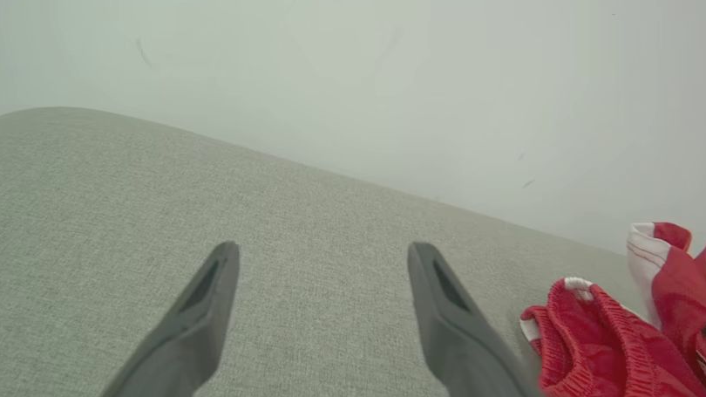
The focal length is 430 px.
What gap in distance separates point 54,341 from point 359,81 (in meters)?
0.449

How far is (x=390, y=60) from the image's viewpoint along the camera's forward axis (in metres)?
0.541

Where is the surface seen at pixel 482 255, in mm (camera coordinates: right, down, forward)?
(112, 50, 383)

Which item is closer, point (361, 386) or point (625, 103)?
point (361, 386)

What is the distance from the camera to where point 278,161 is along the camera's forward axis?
0.441m

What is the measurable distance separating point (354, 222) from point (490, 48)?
0.317m

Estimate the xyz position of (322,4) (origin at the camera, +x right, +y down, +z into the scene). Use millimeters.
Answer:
(-38, -230, 507)

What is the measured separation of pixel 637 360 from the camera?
23.4cm

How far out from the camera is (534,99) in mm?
570

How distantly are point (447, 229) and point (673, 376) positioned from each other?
0.204 meters

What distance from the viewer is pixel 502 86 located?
1.839 ft

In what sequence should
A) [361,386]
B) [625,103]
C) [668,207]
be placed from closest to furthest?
[361,386] < [625,103] < [668,207]

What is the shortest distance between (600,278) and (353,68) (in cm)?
36.1

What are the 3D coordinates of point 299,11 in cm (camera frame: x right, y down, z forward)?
(-6.6, -22.4, 51.0)

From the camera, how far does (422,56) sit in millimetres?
540

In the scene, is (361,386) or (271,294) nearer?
(361,386)

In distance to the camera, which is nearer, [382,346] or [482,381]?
[482,381]

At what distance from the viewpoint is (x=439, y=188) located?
63.0 cm

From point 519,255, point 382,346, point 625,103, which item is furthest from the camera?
point 625,103

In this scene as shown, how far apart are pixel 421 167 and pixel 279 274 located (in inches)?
14.83

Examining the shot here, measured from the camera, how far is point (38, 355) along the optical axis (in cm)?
18.5

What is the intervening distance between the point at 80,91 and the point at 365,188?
16.51 inches

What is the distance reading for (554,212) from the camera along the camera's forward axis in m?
0.654
